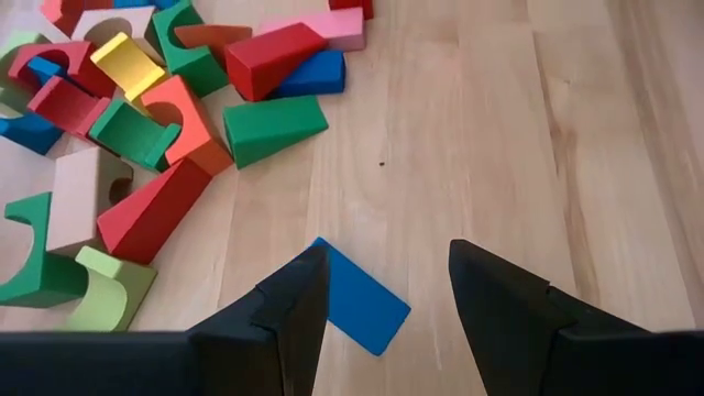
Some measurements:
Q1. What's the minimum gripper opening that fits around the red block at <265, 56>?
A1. 3.0 cm

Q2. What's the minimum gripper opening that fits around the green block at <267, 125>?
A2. 3.2 cm

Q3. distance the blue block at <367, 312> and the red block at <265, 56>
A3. 16.0 cm

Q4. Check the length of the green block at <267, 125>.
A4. 6.1 cm

